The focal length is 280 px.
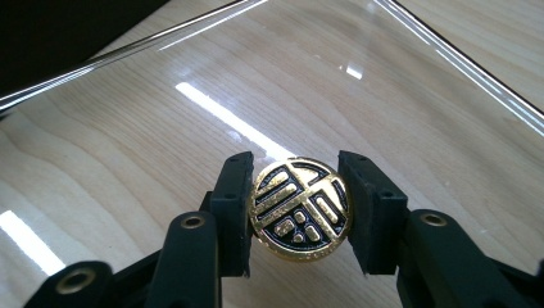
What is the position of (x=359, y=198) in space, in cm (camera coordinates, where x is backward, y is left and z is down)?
(-8.3, -2.6, 1.3)

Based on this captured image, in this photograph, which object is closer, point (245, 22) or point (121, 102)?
point (121, 102)

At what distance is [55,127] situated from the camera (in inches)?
5.92

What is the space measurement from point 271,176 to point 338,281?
0.220 feet

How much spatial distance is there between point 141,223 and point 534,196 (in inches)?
7.90

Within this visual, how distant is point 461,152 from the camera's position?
15.4cm

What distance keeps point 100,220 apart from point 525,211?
212 millimetres

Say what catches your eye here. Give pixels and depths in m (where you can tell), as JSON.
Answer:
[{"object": "clear glassy lid", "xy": [397, 96]}, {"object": "round gold-and-black knob", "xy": [299, 208], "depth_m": 0.087}]

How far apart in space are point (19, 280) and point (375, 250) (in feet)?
0.483

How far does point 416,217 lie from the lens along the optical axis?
0.069 meters

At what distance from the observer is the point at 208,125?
155 millimetres

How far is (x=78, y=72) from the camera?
16.6cm

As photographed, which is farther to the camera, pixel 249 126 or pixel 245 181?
pixel 249 126

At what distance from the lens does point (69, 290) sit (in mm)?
52

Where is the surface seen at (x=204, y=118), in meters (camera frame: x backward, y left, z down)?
(-0.156, 0.037, -0.020)

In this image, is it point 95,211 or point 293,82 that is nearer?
point 95,211

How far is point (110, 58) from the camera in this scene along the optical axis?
171 millimetres

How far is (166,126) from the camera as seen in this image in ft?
0.504
